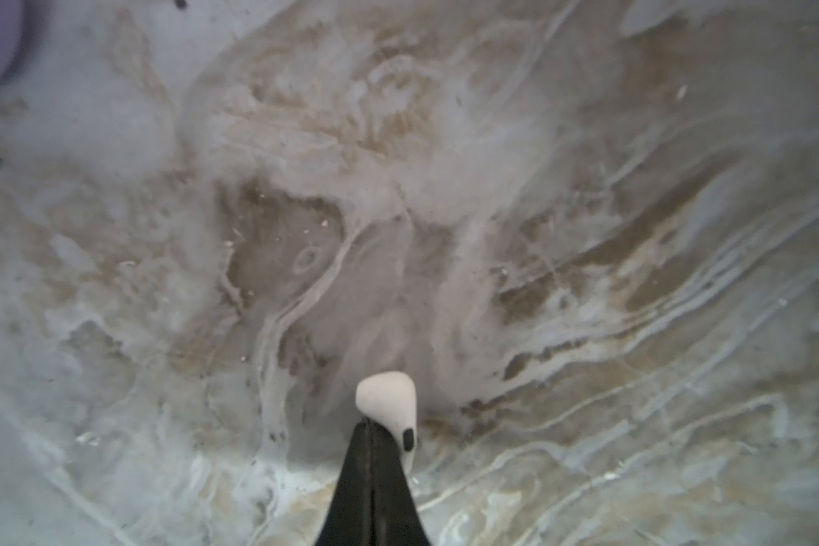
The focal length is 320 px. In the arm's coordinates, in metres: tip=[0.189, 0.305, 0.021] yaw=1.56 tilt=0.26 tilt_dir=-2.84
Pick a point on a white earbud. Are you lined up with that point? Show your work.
White earbud: pixel (386, 392)
Going straight down, the gripper lands at: (369, 429)
Error right in the image: about 0.005 m
Error up in the image: about 0.012 m
Image right, in the arm's axes = (cos(yaw), sin(yaw)) = (cos(1.56), sin(1.56)) = (0.011, 1.000)
Image up, in the arm's axes = (-sin(yaw), cos(yaw)) = (-1.000, 0.011)
Move = error right * image right + error up * image up = 0.005 * (0.011, 1.000) + 0.012 * (-1.000, 0.011) = (-0.012, 0.005) m
Target = tip + move = (0.189, 0.305) + (-0.012, 0.005) = (0.177, 0.310) m
Distance to move = sqrt((-0.012)^2 + 0.005^2) = 0.013 m
Lined up (within 0.02 m)? 0.013 < 0.02, so yes
